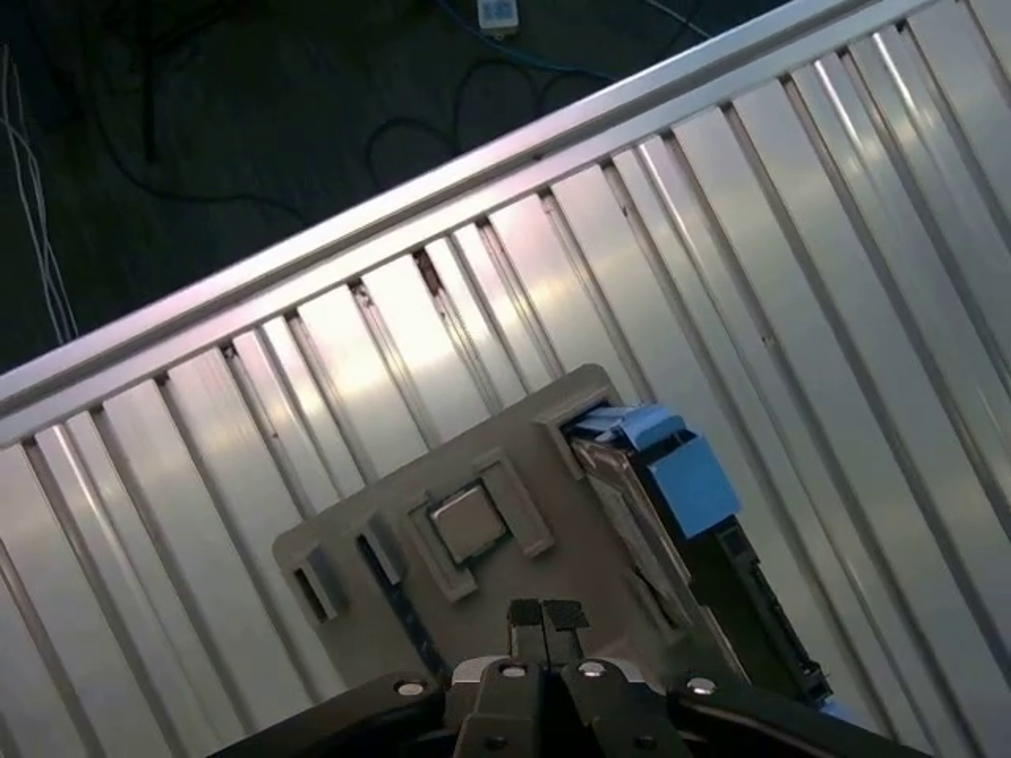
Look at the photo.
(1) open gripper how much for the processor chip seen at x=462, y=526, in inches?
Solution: Approximately 1.3 in.
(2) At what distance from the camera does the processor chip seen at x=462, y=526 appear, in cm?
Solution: That's 33.3 cm.
